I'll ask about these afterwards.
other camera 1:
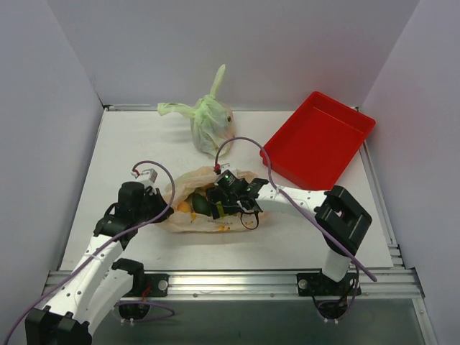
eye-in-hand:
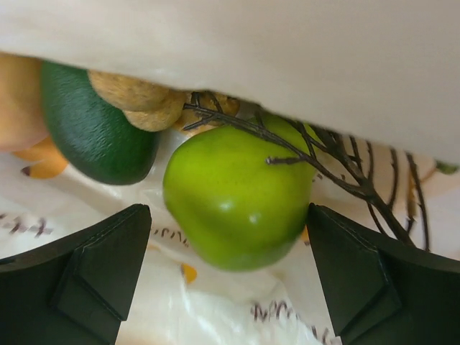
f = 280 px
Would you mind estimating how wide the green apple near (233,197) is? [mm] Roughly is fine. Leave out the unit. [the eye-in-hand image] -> 71
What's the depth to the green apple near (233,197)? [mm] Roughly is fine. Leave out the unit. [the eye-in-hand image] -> 119
